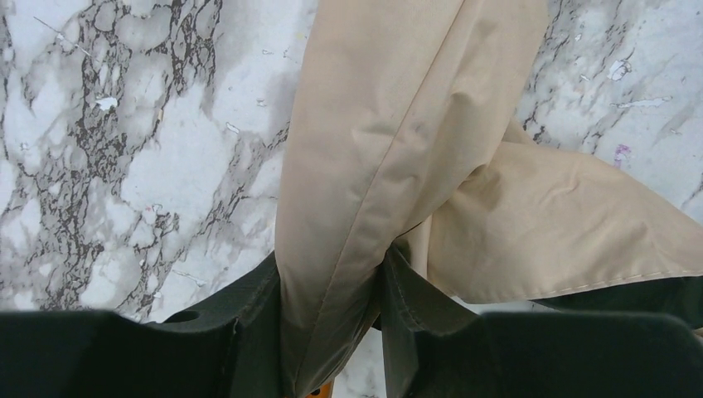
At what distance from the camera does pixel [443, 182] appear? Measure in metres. 0.116 metres
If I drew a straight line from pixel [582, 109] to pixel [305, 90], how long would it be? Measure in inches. 4.7 inches
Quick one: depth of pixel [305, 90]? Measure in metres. 0.099 metres
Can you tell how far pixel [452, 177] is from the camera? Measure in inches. 4.6 inches
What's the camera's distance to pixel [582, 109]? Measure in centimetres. 14.7 centimetres
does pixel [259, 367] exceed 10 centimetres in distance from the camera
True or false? False
